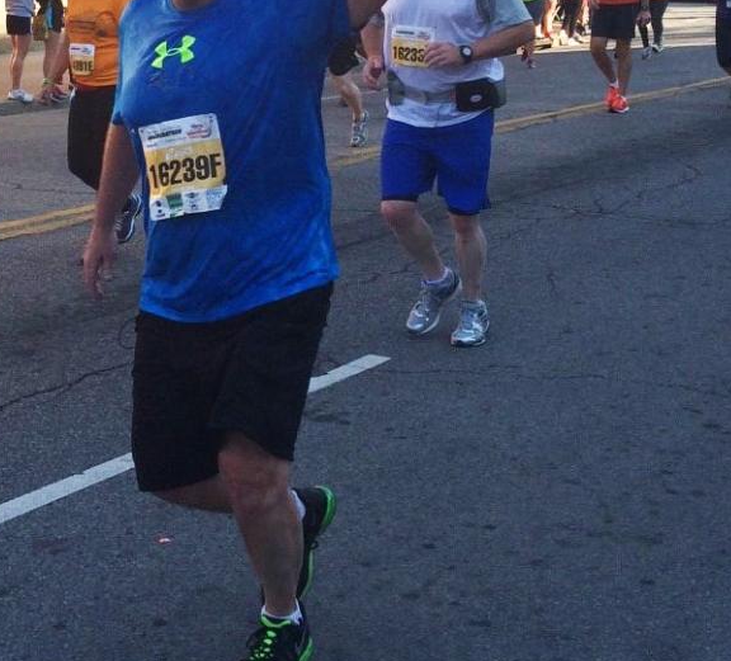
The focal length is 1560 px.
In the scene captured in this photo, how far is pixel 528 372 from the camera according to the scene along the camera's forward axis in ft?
21.1

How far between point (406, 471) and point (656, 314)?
260cm

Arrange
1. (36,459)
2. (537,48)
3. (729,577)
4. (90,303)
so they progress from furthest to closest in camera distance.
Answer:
1. (537,48)
2. (90,303)
3. (36,459)
4. (729,577)

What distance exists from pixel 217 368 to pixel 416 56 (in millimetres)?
3362

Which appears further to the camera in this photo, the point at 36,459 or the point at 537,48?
the point at 537,48

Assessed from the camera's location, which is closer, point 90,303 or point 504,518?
point 504,518

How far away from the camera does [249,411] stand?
11.3ft

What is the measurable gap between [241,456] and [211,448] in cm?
13

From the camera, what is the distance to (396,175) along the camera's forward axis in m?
6.75

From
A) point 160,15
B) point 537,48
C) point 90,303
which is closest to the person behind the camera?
point 160,15

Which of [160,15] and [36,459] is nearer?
[160,15]

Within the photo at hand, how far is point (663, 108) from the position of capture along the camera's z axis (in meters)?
16.3

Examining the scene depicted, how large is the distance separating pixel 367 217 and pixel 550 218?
3.80 ft

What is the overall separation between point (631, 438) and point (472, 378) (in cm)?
91

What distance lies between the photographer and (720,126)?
48.6ft

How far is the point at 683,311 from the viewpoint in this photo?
7475 mm

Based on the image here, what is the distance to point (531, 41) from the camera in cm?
670

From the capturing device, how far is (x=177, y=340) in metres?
3.57

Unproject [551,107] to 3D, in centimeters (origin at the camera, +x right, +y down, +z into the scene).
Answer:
(197, -236, 1645)

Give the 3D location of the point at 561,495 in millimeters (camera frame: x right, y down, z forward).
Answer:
(621, 521, 4999)

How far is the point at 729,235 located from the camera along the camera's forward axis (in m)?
9.40

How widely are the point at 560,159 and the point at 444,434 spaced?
728 cm

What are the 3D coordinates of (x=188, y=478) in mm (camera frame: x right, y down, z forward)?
(-408, 342, 3610)
